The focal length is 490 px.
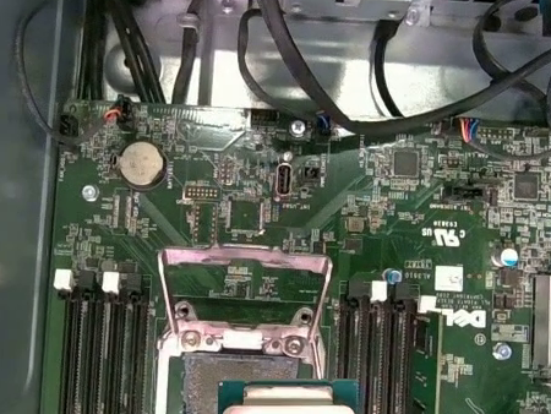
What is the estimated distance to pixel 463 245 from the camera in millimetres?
229

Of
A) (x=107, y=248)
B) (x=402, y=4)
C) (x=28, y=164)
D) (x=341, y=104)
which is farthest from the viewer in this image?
(x=341, y=104)

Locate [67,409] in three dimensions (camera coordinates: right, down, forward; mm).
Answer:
(-93, 91, 207)

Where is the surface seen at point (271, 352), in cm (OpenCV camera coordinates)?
(-0.2, 6.5, 21.3)

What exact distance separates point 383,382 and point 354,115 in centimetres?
12.9

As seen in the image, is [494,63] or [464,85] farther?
[464,85]

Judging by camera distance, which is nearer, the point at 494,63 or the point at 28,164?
the point at 28,164

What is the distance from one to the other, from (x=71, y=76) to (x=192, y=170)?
78mm

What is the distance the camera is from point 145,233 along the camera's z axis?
8.75 inches

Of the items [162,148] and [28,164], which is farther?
[162,148]

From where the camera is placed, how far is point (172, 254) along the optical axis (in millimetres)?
169

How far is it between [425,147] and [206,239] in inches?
4.41

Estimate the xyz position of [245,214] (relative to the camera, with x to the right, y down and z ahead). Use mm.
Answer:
(-14, 4, 226)

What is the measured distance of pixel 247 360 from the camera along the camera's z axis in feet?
0.70

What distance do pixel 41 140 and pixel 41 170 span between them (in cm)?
1.3

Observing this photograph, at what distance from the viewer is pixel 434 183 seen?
0.763ft

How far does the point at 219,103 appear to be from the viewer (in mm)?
246

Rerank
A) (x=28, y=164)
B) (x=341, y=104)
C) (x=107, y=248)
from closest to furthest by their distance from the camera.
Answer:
(x=28, y=164)
(x=107, y=248)
(x=341, y=104)

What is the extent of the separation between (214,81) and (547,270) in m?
0.18

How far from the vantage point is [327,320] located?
0.724 ft

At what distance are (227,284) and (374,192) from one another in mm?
81

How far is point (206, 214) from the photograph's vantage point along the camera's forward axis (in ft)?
0.74

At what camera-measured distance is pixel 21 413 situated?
0.647 ft
